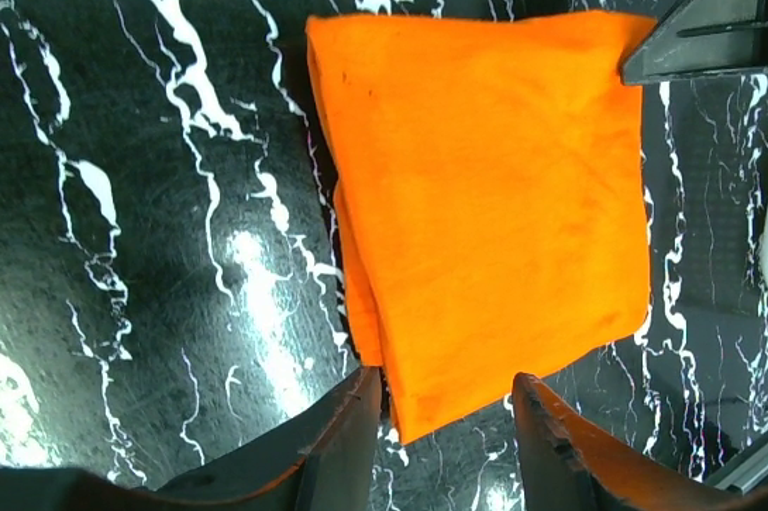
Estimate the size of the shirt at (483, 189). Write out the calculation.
Physical size ≈ 20.5 cm
Edge pixels: (480, 22), (487, 405)
Apparent size = sqrt((487 - 480)^2 + (405 - 22)^2) = 383 px
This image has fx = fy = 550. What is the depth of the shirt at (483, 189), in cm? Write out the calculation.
Distance = focal length * physical size / apparent size = 550 * 20.5 / 383 = 29.4 cm
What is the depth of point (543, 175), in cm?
31.3
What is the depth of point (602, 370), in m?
0.414
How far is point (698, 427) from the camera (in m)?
0.498
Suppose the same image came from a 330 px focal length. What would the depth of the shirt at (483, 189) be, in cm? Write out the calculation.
Distance = focal length * physical size / apparent size = 330 * 20.5 / 383 = 17.7 cm
